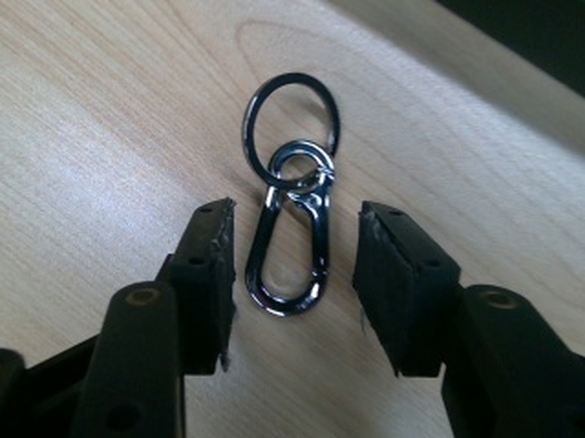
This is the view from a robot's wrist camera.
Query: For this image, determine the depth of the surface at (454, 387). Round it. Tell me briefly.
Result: I'd say 0.07 m.
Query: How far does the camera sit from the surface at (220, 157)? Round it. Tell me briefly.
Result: It's roughly 0.11 m from the lens.
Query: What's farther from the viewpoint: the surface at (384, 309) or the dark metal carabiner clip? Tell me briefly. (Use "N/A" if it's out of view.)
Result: the dark metal carabiner clip
